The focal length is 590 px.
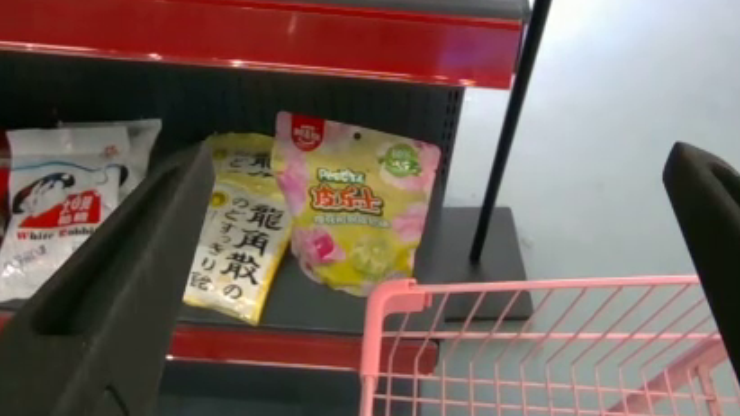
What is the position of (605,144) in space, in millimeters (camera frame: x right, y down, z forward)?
(683, -184, 1696)

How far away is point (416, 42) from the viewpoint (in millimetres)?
338

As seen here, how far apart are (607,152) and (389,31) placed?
1504mm

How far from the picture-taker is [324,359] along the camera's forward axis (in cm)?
66.2

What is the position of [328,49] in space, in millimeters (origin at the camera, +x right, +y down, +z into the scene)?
(-24, -92, 341)

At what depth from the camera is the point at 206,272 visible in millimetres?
674

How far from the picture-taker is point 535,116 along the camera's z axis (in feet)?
5.78

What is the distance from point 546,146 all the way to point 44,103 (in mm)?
1282

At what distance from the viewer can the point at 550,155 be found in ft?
5.46

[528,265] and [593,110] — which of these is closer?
[528,265]

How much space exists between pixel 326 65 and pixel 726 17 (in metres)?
2.34

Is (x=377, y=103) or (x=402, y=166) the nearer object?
(x=402, y=166)

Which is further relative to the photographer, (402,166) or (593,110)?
(593,110)

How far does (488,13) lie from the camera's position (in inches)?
13.04

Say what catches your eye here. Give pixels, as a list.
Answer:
- pink cart [537,382]

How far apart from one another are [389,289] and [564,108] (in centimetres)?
151.2

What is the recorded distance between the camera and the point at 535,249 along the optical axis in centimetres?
145.8

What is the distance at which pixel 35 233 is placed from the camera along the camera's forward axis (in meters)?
0.69
